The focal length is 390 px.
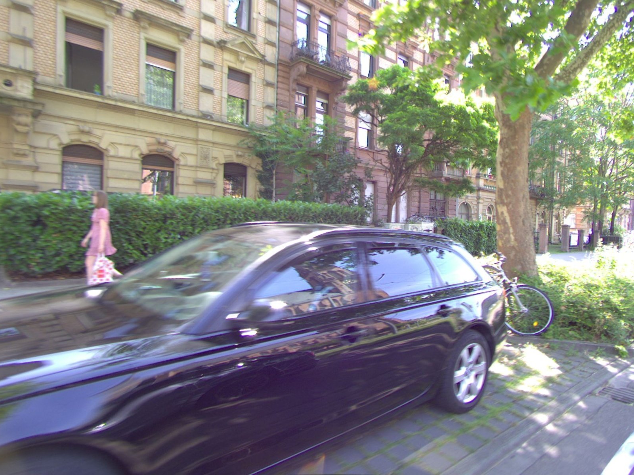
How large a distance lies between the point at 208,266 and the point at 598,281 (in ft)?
20.3

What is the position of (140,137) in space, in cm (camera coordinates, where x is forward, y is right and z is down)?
(1411, -620, -339)

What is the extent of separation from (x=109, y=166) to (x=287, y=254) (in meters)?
13.4

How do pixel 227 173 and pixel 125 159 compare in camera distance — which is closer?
pixel 125 159

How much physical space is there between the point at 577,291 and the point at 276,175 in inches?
527

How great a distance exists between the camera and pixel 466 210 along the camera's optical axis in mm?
29132

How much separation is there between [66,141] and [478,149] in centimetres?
1393

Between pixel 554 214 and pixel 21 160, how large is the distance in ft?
136

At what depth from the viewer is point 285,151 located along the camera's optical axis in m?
14.6

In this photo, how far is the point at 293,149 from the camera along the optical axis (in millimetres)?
14398

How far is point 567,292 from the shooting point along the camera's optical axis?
19.4 feet

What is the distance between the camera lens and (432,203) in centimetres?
2536

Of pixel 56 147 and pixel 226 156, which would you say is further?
pixel 226 156

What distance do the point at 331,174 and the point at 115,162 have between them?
737 cm

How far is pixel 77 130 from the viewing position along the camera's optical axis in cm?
1290

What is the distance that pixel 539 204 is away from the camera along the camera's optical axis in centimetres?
3579

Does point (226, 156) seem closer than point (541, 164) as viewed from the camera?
Yes

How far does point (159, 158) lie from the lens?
1483cm

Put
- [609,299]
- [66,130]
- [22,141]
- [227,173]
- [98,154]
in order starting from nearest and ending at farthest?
[609,299]
[22,141]
[66,130]
[98,154]
[227,173]

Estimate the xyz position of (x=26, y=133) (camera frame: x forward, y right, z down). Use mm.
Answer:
(11852, -8461, -2913)

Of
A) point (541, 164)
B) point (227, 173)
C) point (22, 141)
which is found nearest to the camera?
point (22, 141)

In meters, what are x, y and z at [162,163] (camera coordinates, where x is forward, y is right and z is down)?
(14.88, -5.73, -2.66)

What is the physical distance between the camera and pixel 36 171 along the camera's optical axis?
40.5ft
